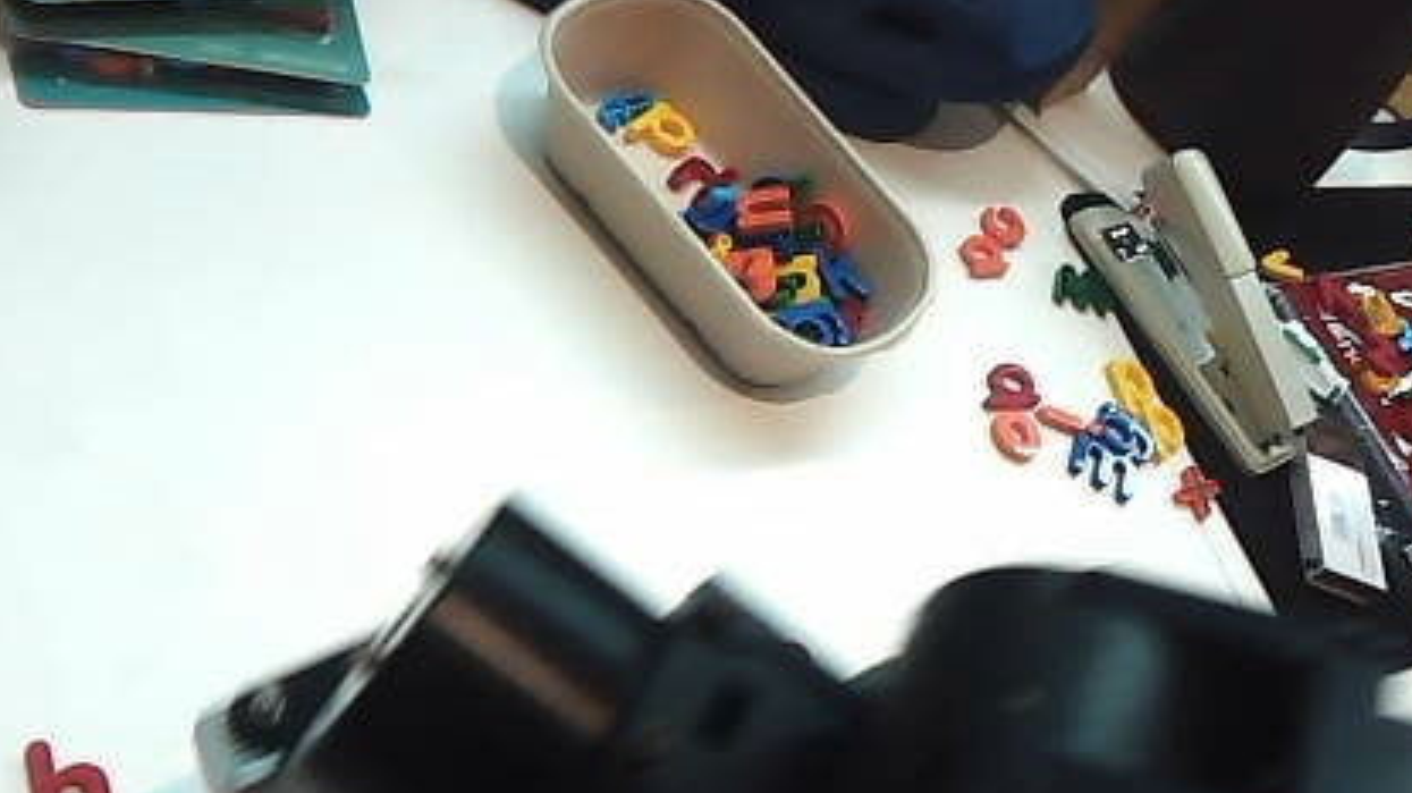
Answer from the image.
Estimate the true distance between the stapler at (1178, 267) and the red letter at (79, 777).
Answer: 0.568 metres
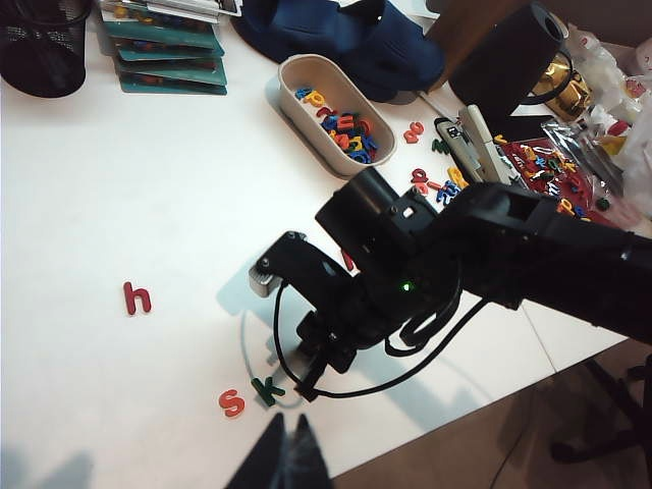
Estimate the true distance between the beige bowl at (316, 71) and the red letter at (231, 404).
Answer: 0.467 metres
